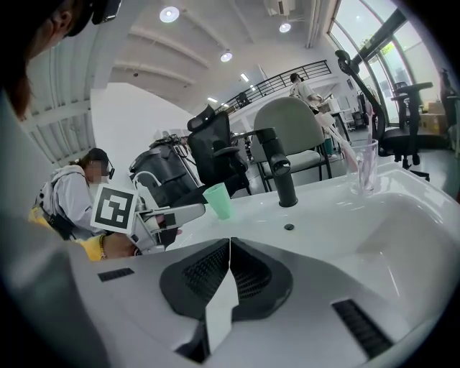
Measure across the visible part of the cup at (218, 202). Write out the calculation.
Actual size ≈ 5.6 cm
Edges: (211, 206), (229, 197)
Apparent size = √((229 - 211)² + (206 - 197)²) = 20 px
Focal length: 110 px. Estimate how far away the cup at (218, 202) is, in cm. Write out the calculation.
Depth = focal length × actual size / apparent size = 110 × 5.6 / 20 = 30.8 cm
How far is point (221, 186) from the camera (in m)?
0.300
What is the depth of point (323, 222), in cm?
15.0
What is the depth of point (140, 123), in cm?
180.2
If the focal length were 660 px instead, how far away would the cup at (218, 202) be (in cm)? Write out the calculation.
Depth = focal length × actual size / apparent size = 660 × 5.6 / 20 = 184.8 cm
